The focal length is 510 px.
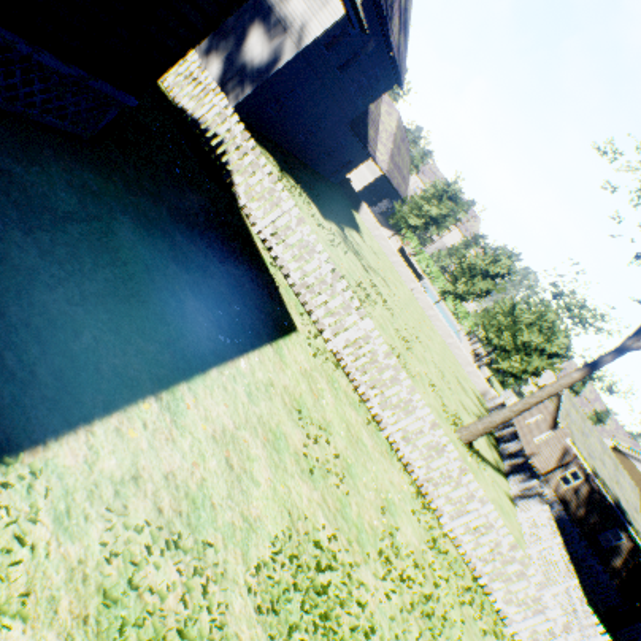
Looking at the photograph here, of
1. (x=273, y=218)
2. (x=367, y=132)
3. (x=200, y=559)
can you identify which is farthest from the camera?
(x=367, y=132)

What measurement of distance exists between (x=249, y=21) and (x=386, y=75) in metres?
9.08

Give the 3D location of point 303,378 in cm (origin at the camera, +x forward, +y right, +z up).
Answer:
(1034, -37, -111)

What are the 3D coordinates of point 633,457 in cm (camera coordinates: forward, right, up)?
(5529, 3114, -1336)

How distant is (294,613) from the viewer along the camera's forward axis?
611 centimetres

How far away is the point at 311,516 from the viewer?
301 inches

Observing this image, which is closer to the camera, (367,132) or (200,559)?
(200,559)

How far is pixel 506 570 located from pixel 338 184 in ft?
108

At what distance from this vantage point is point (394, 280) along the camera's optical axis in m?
34.9

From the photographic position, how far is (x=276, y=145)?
974 inches

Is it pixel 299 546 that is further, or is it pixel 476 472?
pixel 476 472

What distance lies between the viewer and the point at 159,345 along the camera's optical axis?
6535 mm

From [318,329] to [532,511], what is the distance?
14383 millimetres

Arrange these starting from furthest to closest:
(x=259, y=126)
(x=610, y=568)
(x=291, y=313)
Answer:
(x=610, y=568)
(x=259, y=126)
(x=291, y=313)

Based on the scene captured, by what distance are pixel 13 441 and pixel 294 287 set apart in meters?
9.23

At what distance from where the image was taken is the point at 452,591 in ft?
36.2

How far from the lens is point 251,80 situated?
62.6ft

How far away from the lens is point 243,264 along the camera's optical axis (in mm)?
10898

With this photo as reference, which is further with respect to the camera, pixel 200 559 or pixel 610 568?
pixel 610 568

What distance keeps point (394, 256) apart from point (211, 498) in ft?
117

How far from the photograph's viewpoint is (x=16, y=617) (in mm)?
3442

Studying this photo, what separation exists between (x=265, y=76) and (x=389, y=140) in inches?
1163

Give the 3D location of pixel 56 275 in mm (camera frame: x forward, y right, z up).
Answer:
(5477, -2982, 518)
